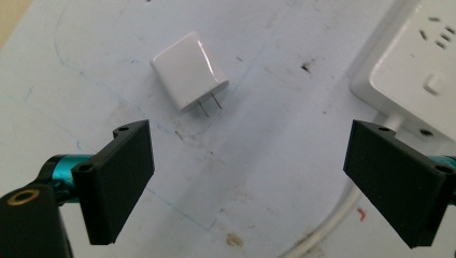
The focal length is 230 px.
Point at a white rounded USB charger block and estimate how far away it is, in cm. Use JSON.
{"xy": [190, 73], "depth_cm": 18.3}
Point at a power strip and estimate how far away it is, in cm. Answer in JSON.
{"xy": [404, 77], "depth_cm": 17.1}
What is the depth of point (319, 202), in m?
0.200
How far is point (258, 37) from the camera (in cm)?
20.6
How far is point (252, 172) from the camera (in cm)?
20.4
